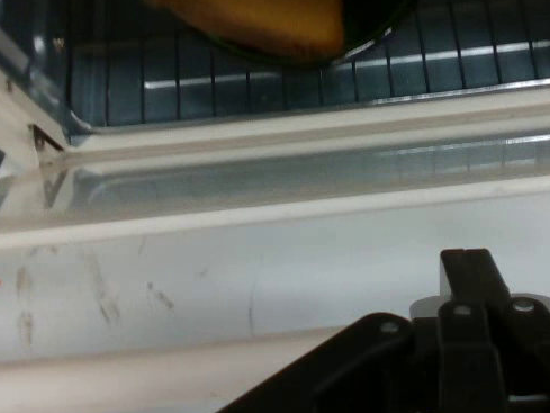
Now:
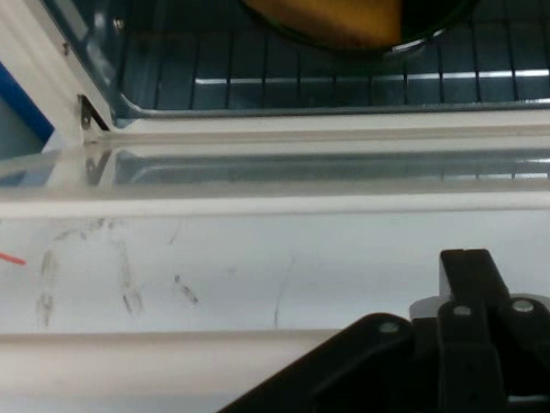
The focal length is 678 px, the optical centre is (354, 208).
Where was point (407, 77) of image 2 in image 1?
[355, 65]
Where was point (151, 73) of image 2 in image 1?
[99, 83]
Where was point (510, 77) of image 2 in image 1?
[456, 62]
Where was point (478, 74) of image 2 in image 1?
[425, 59]
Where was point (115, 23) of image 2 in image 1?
[55, 42]
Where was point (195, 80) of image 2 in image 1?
[144, 85]
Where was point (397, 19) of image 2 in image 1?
[340, 18]
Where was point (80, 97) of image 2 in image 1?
[30, 126]
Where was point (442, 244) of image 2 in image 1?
[402, 231]
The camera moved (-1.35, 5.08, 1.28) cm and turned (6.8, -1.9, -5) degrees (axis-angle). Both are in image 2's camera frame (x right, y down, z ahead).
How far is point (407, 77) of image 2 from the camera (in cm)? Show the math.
Match in image 1: (355, 65)
Lens distortion: small
With the camera's turn undone = (355, 65) rotated by (-6.8, 1.9, 5) degrees = (386, 149)
Shift in y = 149 − 77 = 72 px
Pixels from centre = 149 − 208 = -59 px
Depth = (focal length × move down − pixels from centre × move ahead) / shift = (678 × 5.08 − (-59) × 1.28) / 72 = (3444.24 − (-75.52)) / 72 = 3519.76 / 72 = 48.9 cm
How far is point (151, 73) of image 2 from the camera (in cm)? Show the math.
Match in image 1: (99, 83)
Lens distortion: small
With the camera's turn undone = (99, 83) rotated by (-6.8, 1.9, 5) degrees = (136, 146)
Shift in y = 146 − 73 = 73 px
Pixels from centre = 146 − 208 = -62 px
Depth = (focal length × move down − pixels from centre × move ahead) / shift = (678 × 5.08 − (-62) × 1.28) / 73 = (3444.24 − (-79.36)) / 73 = 3523.6 / 73 = 48.3 cm
